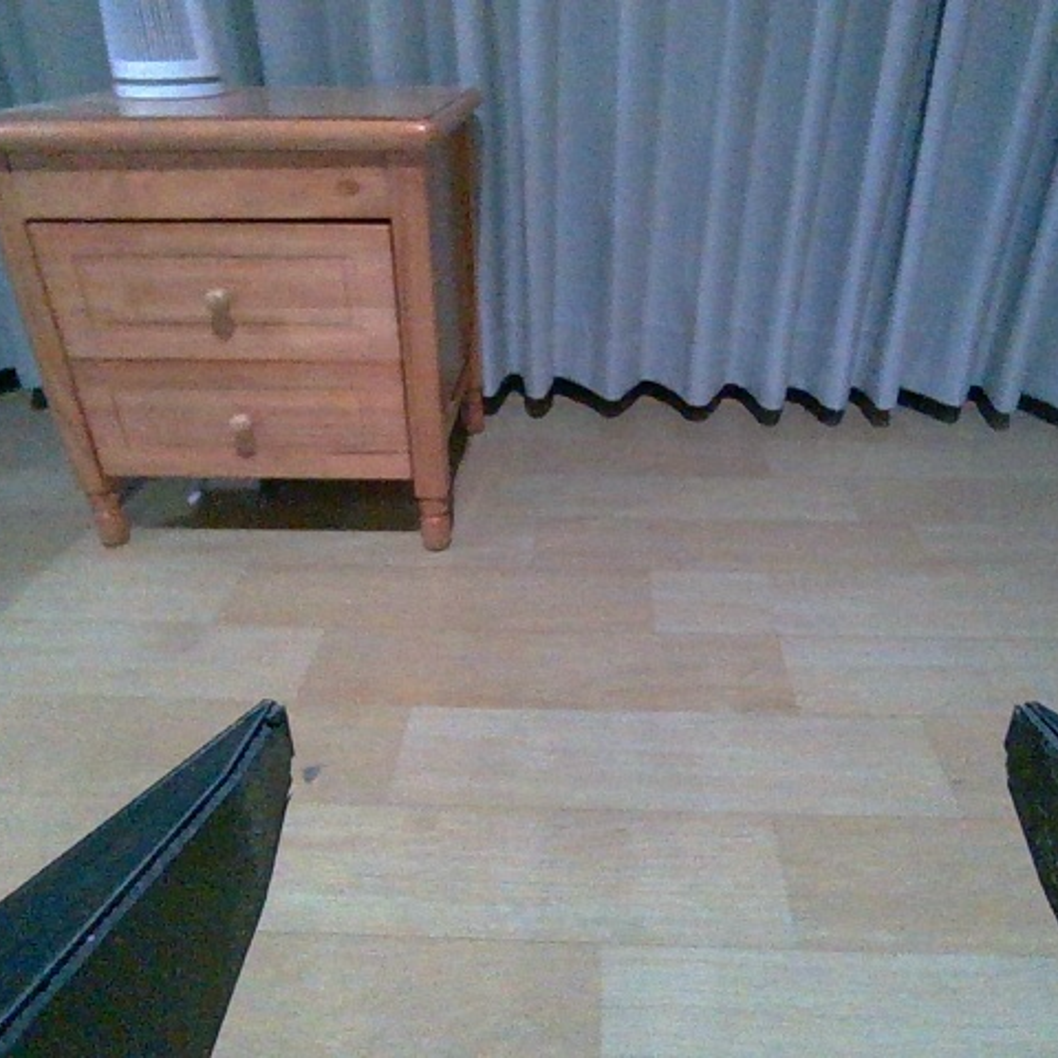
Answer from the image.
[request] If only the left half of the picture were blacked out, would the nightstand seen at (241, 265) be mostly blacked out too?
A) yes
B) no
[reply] A)
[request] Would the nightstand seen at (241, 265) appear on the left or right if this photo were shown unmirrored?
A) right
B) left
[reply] B)
